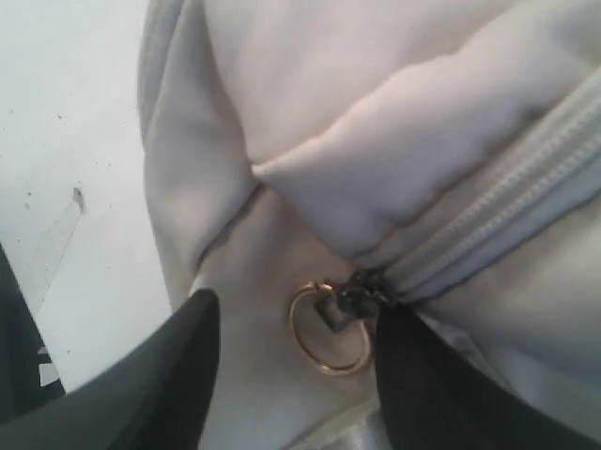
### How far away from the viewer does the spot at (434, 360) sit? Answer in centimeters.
Around 8.6cm.

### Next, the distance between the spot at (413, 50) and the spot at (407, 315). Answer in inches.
Around 2.2in.

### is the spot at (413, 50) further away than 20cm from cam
No.

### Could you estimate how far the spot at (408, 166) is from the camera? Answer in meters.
Around 0.090m.

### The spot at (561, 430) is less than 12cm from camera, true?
Yes.

